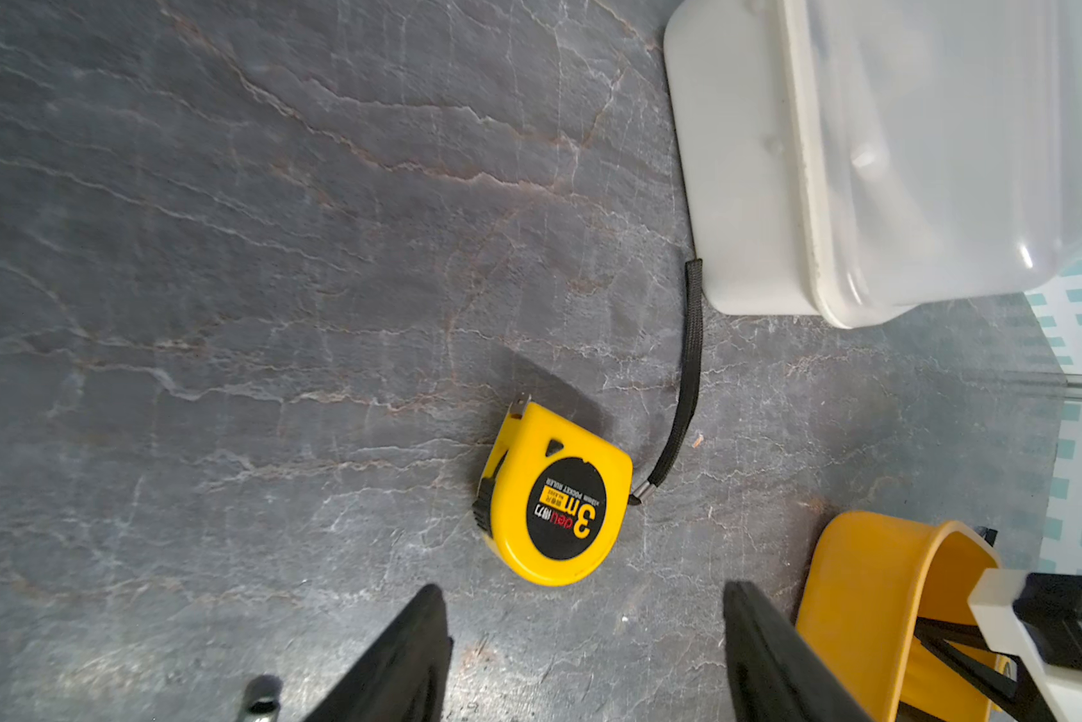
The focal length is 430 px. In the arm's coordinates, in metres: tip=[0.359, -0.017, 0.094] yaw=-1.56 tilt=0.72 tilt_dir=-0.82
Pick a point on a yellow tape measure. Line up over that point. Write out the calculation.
Yellow tape measure: at (555, 478)
Spot straight below the gripper: (485, 529)
Gap right in the image ≈ 0.025 m
Gap up in the image ≈ 0.014 m
Image right, in the arm's axes = (cos(yaw), sin(yaw)) = (cos(-1.56), sin(-1.56)) = (0.011, -1.000)
Image up, in the arm's axes = (-sin(yaw), cos(yaw)) = (1.000, 0.011)
Move = gap right × image right + gap up × image up = 0.025 × (0.011, -1.000) + 0.014 × (1.000, 0.011) = (0.014, -0.025) m
New position = tip + move = (0.359, -0.017) + (0.014, -0.025) = (0.373, -0.042) m
Length of the move = √(0.014² + (-0.025)²) = 0.029 m
Lined up before the move (within 0.02 m)? 0.029 ≥ 0.02, so no
